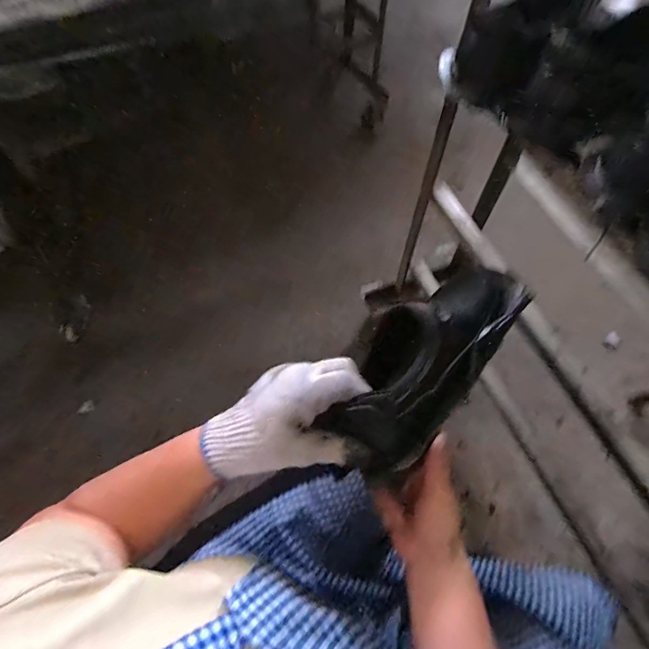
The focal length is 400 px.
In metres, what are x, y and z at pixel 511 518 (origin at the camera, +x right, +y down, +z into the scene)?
(0.456, 0.473, 0.981)

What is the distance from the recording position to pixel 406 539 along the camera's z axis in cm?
38.3

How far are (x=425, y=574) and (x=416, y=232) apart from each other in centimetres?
73.1

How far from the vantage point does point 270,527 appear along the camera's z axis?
1.695 feet

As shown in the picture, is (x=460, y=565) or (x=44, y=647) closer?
(x=44, y=647)

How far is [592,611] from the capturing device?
49.2 centimetres

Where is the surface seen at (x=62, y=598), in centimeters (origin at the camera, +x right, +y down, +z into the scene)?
(-15.4, 16.1, 23.7)

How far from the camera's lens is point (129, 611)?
250 mm

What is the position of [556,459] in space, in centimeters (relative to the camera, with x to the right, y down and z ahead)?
(62.2, 36.2, 107.8)

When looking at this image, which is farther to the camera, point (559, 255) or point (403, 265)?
point (559, 255)

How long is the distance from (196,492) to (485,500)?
2.915 feet

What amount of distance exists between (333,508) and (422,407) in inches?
10.06

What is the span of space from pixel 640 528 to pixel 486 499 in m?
0.359

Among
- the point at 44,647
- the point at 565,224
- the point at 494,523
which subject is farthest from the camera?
the point at 494,523

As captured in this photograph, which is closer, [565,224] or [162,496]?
[162,496]

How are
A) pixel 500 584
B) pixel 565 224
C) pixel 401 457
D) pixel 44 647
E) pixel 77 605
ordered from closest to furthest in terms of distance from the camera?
1. pixel 44 647
2. pixel 77 605
3. pixel 401 457
4. pixel 500 584
5. pixel 565 224

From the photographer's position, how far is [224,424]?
1.116 feet

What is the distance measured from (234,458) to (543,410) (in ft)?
3.448

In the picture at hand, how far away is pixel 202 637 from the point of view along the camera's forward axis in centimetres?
25.0

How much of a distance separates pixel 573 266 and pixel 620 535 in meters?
0.695

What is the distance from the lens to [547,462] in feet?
3.579

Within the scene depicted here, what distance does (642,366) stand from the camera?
1.098 m

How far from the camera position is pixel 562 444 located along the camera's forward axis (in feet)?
3.530
